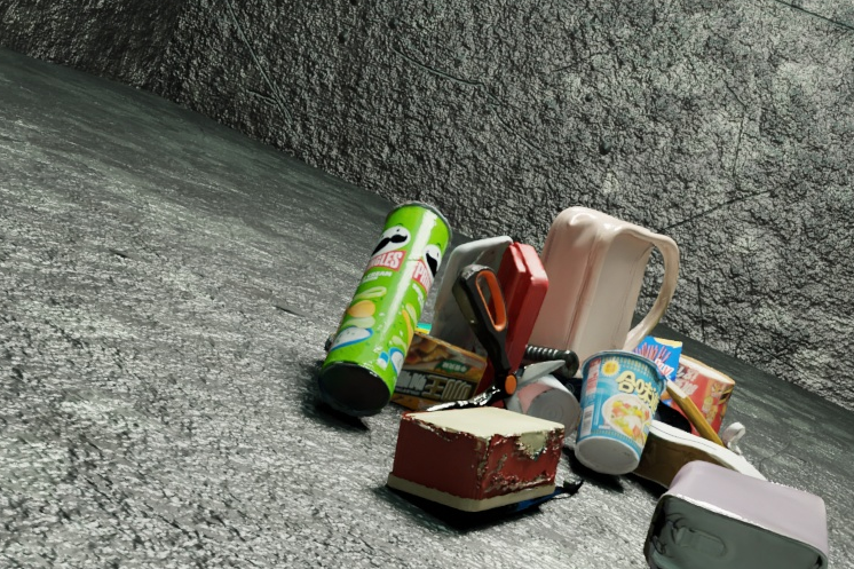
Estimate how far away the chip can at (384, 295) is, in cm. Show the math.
Edge pixels: (421, 202), (343, 413)
Physical span parallel to the image plane ~ 21.7 cm
Apparent span = sqrt((421 - 343)**2 + (413 - 202)**2) = 225 px
Focal length ~ 1050 px
Depth = focal length * physical span / apparent span = 1050 * 21.7 / 225 = 101.3 cm
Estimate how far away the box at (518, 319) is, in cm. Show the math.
Edge pixels: (503, 249), (498, 384)
Physical span parallel to the image plane ~ 14.3 cm
Apparent span = sqrt((503 - 498)**2 + (384 - 249)**2) = 135 px
Depth = focal length * physical span / apparent span = 1050 * 14.3 / 135 = 111.2 cm
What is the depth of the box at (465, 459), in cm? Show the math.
Edge pixels: (395, 444), (557, 474)
Physical span parallel to the image plane ~ 13.8 cm
Apparent span = sqrt((557 - 395)**2 + (474 - 444)**2) = 165 px
Depth = focal length * physical span / apparent span = 1050 * 13.8 / 165 = 87.8 cm
